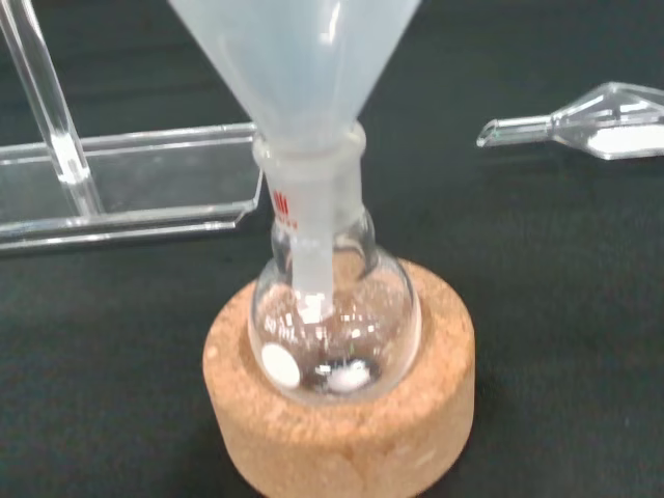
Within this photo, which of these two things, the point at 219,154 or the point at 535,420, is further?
the point at 219,154

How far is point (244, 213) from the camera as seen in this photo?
304 mm

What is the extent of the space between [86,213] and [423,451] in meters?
0.22

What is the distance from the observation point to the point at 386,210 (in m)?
0.29

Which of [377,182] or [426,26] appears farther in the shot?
[426,26]

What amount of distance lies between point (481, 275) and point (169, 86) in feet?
1.03

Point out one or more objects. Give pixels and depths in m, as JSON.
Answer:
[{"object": "weighing funnel", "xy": [586, 119], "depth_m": 0.308}, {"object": "cloth", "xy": [559, 280], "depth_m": 0.240}]

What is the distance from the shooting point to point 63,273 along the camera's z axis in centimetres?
28.2

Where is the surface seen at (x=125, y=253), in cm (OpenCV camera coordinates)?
(-9.5, 0.2, 28.9)

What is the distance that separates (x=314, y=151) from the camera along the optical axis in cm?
14.2

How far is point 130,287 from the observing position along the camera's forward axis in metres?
0.27

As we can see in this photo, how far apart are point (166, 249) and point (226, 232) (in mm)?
28

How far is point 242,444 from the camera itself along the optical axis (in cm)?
17.0

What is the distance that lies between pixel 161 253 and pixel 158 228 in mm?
21

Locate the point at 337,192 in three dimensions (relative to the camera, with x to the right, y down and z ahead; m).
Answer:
(0.001, -0.014, 0.149)

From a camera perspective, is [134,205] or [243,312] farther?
[134,205]

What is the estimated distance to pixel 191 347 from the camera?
0.763 feet

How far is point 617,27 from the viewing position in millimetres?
465
